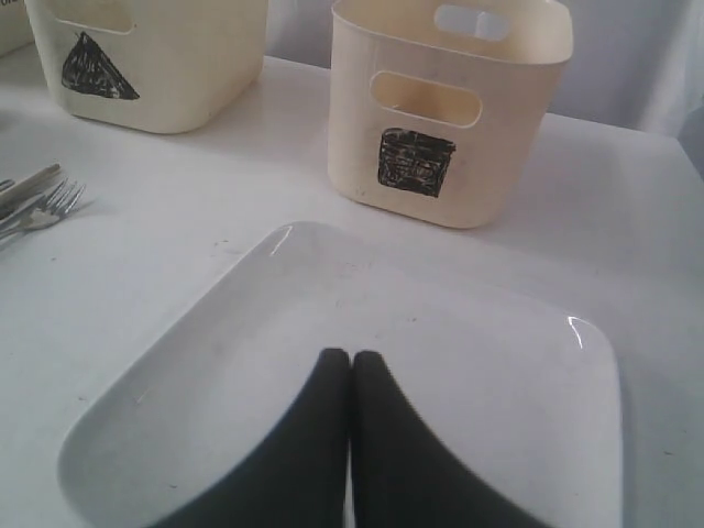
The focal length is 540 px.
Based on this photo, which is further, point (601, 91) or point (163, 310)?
point (601, 91)

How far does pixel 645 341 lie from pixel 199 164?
1.320ft

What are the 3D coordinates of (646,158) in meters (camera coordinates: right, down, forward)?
(0.334, -0.092, 0.617)

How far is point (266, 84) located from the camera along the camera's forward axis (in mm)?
705

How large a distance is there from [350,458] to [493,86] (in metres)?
0.323

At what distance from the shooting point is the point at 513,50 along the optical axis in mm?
546

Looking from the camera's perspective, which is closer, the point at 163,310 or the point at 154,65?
the point at 163,310

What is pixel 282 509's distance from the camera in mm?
63

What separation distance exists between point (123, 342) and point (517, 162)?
30.9cm

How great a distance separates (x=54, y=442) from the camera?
0.280 metres

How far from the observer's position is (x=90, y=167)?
1.633ft

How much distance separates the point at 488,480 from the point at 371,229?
8.96 inches

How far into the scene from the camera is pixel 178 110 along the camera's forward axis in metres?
0.535

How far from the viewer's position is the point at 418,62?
14.71 inches

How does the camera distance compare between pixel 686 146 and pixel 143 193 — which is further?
pixel 686 146

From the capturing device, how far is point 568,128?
2.205 ft

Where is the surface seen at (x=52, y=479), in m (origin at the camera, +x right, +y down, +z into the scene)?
(-0.144, 0.115, 0.264)
